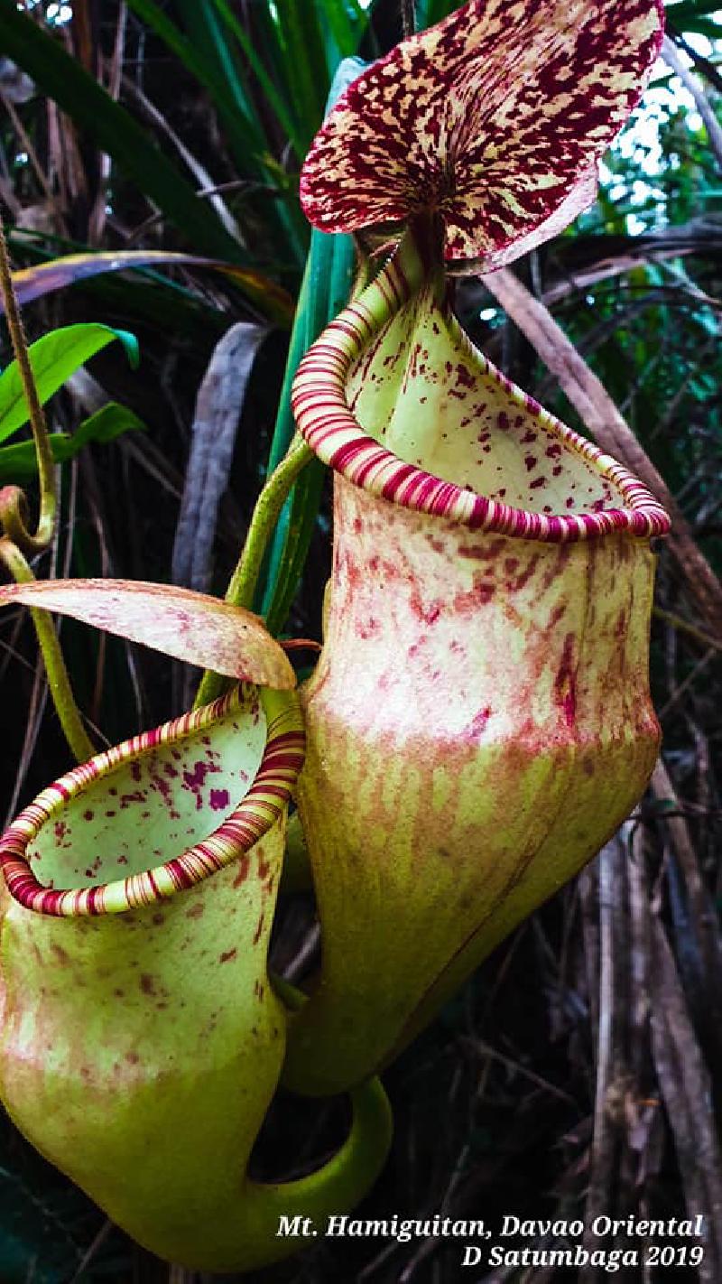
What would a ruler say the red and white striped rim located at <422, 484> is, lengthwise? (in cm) about 8 centimeters
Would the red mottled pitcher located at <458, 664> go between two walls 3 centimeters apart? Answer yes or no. no
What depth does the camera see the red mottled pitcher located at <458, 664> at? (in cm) about 30 centimeters
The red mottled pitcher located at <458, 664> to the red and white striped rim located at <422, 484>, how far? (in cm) about 3 centimeters
